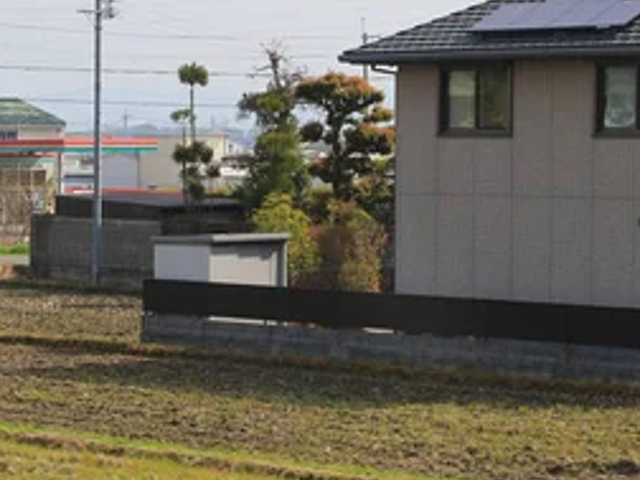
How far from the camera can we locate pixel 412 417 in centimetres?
2280

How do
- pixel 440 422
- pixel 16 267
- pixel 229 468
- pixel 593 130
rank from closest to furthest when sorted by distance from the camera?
pixel 229 468 < pixel 440 422 < pixel 593 130 < pixel 16 267

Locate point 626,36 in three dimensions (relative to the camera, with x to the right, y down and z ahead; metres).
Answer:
(4.22, -2.81, 26.92)

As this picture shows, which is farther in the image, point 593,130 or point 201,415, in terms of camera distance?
point 593,130

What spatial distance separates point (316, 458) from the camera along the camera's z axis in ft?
65.4

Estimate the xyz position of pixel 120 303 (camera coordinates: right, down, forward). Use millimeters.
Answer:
(-4176, 1332, 40042)

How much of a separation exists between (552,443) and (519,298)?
305 inches

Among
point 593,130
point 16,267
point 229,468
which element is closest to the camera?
point 229,468

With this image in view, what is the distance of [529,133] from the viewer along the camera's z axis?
92.5 ft

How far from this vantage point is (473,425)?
2218 centimetres

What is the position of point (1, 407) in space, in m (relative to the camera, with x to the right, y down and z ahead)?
(-3.90, 2.06, 23.31)

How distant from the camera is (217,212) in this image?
51.0 m

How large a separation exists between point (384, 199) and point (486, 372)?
82.9 ft

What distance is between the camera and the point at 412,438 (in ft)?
69.5

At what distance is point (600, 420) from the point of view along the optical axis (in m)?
22.6

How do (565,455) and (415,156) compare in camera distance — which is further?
(415,156)

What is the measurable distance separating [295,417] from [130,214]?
30053mm

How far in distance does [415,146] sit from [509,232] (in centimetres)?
214

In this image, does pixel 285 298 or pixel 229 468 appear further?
pixel 285 298

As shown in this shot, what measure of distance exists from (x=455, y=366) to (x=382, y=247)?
16.4 meters

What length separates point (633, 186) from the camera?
27074mm

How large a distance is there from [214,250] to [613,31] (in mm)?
7525

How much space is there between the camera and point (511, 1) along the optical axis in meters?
30.3
